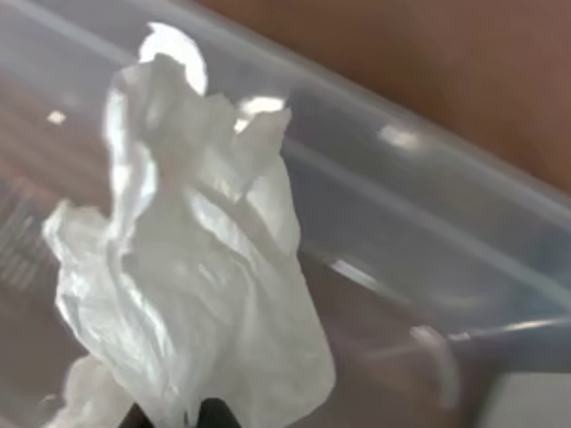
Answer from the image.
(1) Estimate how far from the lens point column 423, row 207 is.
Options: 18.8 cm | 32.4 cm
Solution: 18.8 cm
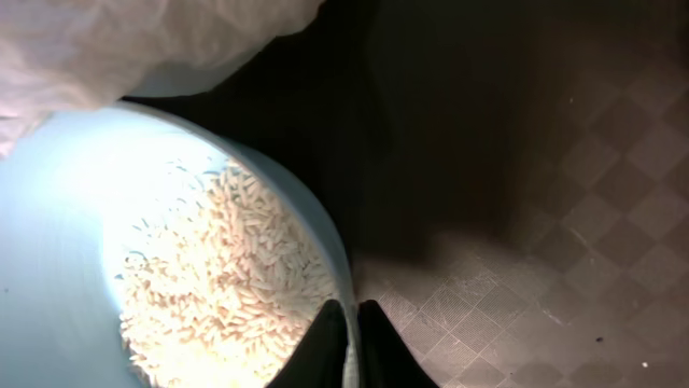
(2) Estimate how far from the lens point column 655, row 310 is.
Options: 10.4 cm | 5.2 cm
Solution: 10.4 cm
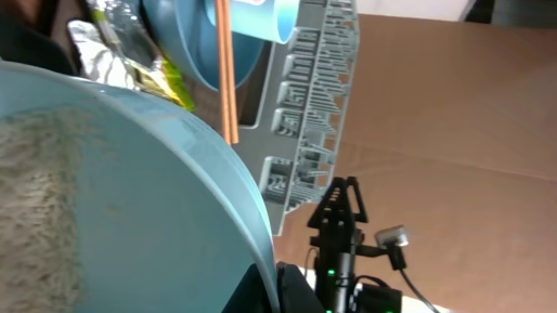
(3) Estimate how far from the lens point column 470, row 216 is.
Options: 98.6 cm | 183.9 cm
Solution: 98.6 cm
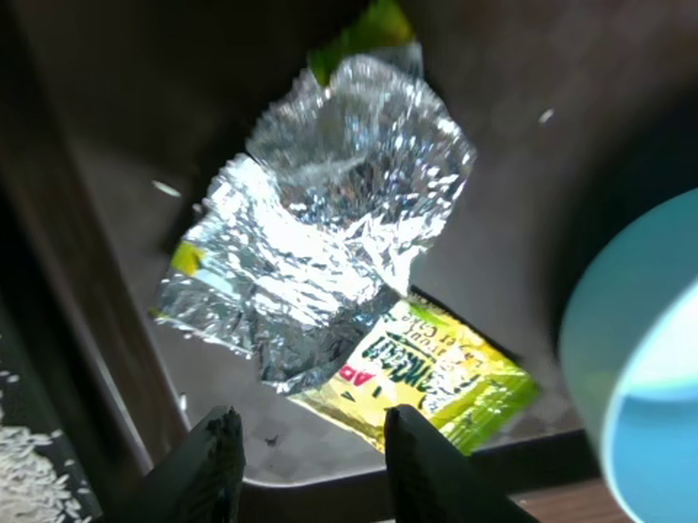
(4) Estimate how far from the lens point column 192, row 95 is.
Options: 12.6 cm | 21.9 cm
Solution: 12.6 cm
